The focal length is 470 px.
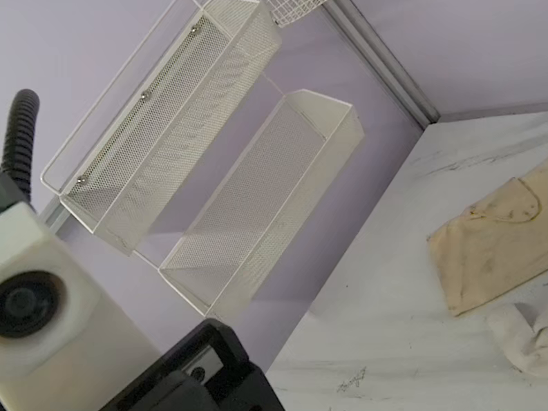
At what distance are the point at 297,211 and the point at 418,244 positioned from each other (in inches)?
7.01

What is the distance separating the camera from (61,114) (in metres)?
0.626

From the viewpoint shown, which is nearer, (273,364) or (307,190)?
(307,190)

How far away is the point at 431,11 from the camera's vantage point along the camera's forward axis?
68.7 centimetres

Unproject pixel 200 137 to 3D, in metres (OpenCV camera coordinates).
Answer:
(-0.092, -0.077, 0.572)

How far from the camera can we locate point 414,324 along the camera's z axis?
0.576 meters

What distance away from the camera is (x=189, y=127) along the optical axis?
0.555 m

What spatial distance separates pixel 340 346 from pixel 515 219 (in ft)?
0.869

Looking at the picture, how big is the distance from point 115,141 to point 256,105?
222 millimetres

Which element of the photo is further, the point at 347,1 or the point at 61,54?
the point at 347,1

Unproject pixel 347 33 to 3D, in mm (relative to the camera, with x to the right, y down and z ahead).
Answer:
(117, -262, 793)

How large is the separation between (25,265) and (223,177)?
610 millimetres

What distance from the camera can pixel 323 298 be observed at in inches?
29.36

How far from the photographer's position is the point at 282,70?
29.89 inches

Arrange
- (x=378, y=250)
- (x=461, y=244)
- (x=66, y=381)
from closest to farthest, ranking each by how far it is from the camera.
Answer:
(x=66, y=381) < (x=461, y=244) < (x=378, y=250)

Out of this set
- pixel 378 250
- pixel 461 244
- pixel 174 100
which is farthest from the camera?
pixel 378 250

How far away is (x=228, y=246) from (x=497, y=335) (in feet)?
1.233

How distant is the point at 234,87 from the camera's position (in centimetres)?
58.4

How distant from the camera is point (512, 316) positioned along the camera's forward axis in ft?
1.538

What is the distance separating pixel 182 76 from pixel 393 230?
0.380 m

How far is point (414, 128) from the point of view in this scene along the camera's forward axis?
0.866 m

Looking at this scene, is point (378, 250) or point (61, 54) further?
point (378, 250)

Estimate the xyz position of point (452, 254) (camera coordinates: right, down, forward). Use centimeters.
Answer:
(21.8, 5.9, 59.3)
